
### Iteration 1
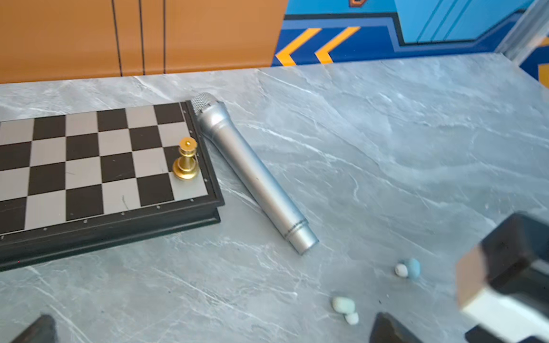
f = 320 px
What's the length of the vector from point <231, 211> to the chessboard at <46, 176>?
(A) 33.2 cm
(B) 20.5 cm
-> B
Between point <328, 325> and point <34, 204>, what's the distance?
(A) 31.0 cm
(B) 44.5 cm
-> A

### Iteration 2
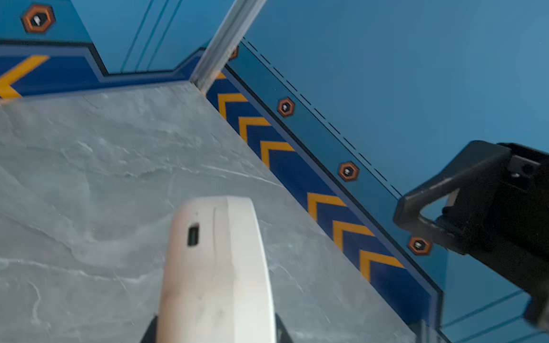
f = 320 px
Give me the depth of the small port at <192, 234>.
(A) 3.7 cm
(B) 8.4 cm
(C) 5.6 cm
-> B

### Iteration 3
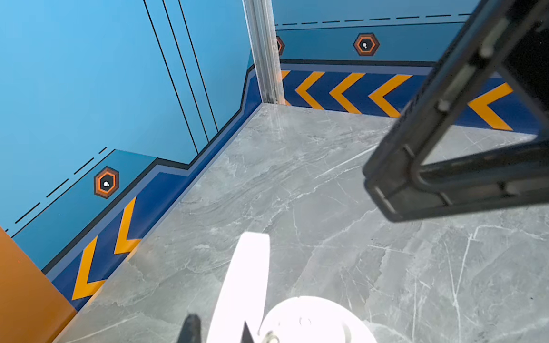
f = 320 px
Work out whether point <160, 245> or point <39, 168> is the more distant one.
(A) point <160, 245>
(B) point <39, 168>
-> A
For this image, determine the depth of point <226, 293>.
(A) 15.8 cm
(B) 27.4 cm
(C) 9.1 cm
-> C
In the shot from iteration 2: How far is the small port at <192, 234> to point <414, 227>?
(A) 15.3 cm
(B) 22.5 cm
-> A
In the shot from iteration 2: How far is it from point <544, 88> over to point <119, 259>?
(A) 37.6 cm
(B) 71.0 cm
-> B
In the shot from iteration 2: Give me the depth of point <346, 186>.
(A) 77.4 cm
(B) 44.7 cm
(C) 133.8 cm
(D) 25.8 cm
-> A
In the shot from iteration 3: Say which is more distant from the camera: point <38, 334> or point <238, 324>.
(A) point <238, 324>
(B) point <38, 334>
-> B
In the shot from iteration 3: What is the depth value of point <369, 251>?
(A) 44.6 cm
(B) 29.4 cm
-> A
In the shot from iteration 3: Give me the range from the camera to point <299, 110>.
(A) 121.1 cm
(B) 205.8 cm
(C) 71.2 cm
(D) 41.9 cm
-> C
